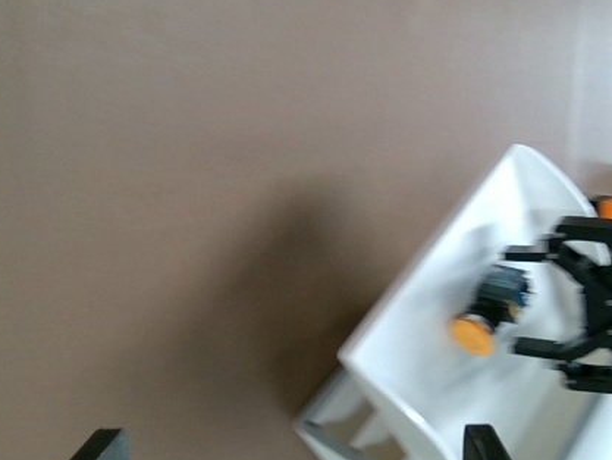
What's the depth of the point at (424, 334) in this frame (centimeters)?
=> 45.3
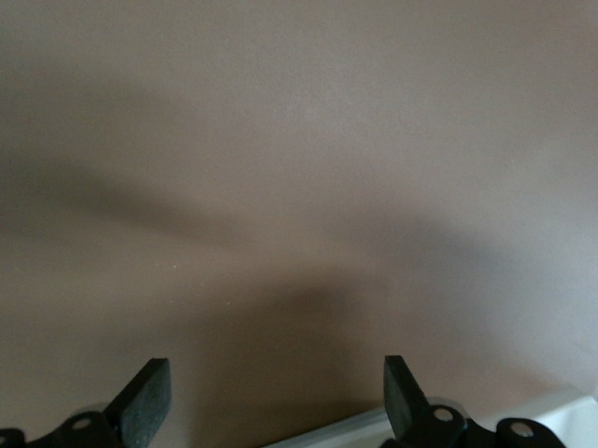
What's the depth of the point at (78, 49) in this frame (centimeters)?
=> 24.9
